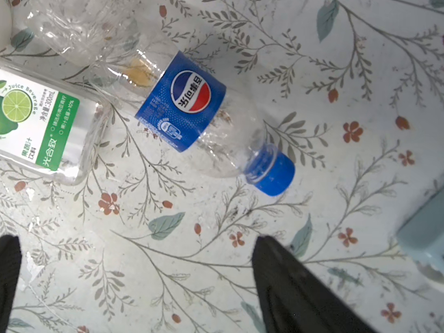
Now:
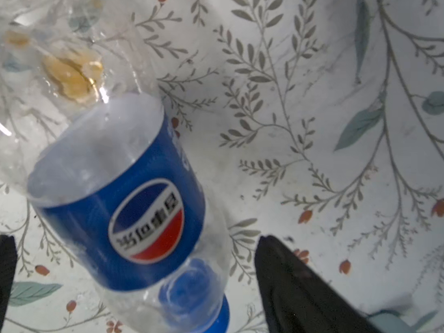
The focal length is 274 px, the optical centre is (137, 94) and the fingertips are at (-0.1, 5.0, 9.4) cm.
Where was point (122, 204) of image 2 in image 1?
[173, 81]
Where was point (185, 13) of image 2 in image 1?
[178, 15]
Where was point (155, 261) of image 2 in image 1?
[201, 109]
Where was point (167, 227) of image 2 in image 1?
[200, 91]
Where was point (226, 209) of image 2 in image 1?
[268, 114]
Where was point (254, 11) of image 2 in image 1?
out of view
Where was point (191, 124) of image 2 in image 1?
[213, 69]
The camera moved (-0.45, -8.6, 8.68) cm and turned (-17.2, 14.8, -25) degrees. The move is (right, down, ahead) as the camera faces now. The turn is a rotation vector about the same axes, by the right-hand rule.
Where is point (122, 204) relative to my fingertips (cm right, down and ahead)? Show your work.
Match in image 1: (173, 81)
Lens distortion: small
Without the rotation = (173, 81) rotated by (17.2, -14.8, 25) degrees = (124, -1)
Shift in y = -1 − 204 = -205 px
Pixels from centre = -1 − 94 = -95 px
Depth = (focal length × move down − pixels from centre × move ahead) ÷ shift = (274 × (-8.6) − (-95) × 8.68) ÷ (-205) = (-2356.4 − (-824.6)) ÷ (-205) = -1531.8 ÷ (-205) = 7.5 cm
Right of the camera ≈ -0.4 cm
Down from the camera ≈ 2.8 cm
From the fingertips = (right, down, depth) − fingertips = (-0.4, 2.8, 7.5) − (-0.1, 5.0, 9.4) = (-0.3, -2.2, -1.9) cm
Between the fingers? no
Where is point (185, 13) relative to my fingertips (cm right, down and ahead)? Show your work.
Match in image 1: (178, 15)
Lens distortion: small
Without the rotation = (178, 15) rotated by (17.2, -14.8, 25) degrees = (161, -67)
Shift in y = -67 − 13 = -80 px
Pixels from centre = -67 − 94 = -161 px
Depth = (focal length × move down − pixels from centre × move ahead) ÷ shift = (274 × (-8.6) − (-161) × 8.68) ÷ (-80) = (-2356.4 − (-1397.48)) ÷ (-80) = -958.92 ÷ (-80) = 12.0 cm
Right of the camera ≈ 2.1 cm
Down from the camera ≈ -3.3 cm
From the fingertips = (right, down, depth) − fingertips = (2.1, -3.3, 12.0) − (-0.1, 5.0, 9.4) = (2.2, -8.3, 2.6) cm
Between the fingers? no
